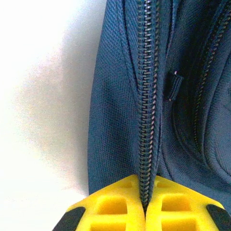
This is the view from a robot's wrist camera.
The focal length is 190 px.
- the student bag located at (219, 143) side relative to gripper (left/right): right
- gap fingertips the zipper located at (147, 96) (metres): 0.050
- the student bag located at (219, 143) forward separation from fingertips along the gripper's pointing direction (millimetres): 28
